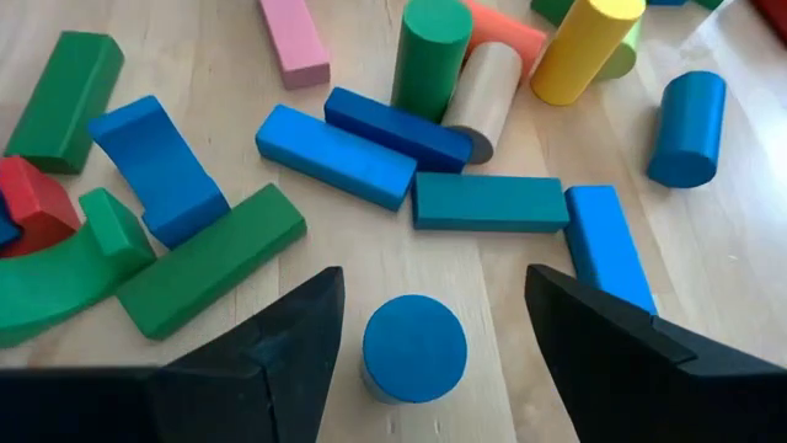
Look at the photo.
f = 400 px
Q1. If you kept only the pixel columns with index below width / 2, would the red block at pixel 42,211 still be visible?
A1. yes

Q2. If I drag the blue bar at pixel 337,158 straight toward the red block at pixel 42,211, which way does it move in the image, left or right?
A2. left

